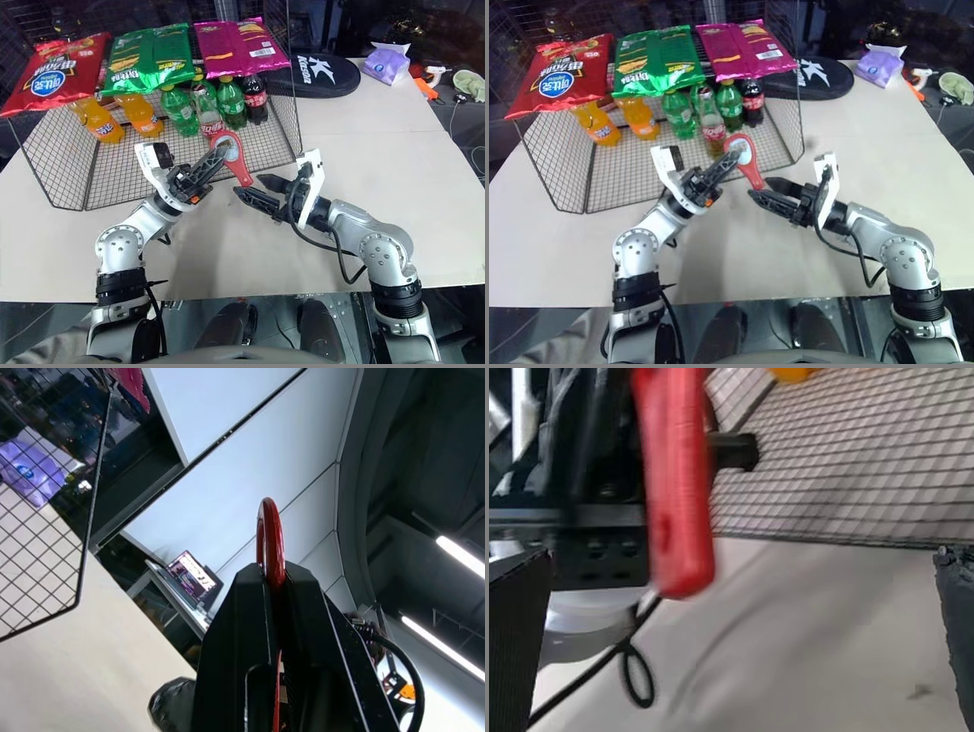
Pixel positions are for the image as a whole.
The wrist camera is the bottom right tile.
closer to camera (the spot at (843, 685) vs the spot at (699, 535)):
the spot at (699, 535)
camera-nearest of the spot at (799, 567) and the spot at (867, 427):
the spot at (799, 567)
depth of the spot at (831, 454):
0.380 m
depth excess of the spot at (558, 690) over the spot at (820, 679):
0.144 m
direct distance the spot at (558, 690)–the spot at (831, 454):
0.261 m
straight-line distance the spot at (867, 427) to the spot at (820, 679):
0.196 m
